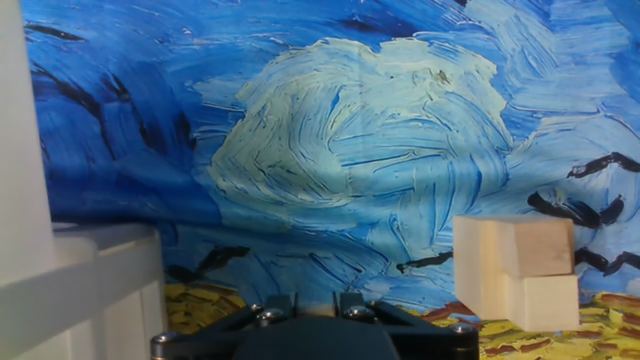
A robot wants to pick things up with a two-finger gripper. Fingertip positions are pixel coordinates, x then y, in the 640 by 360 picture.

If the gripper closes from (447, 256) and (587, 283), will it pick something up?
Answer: Yes

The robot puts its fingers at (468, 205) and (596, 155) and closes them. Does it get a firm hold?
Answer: No

